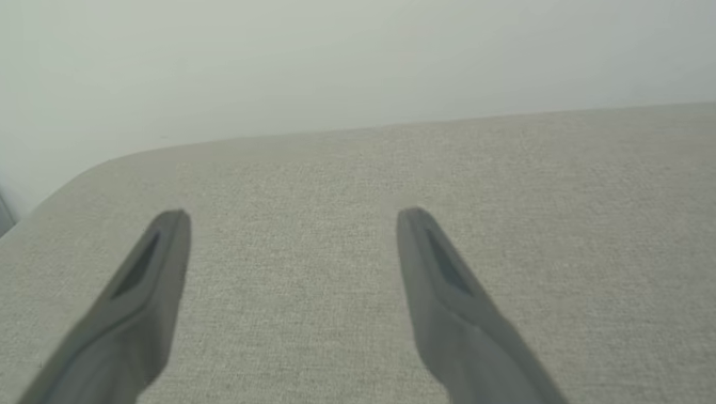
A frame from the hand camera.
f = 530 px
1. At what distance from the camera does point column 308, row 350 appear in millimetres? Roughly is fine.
263 mm.
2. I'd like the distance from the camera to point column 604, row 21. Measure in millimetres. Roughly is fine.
619 mm.
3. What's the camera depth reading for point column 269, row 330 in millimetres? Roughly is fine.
278 mm.
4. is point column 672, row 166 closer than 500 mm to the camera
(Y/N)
Y.
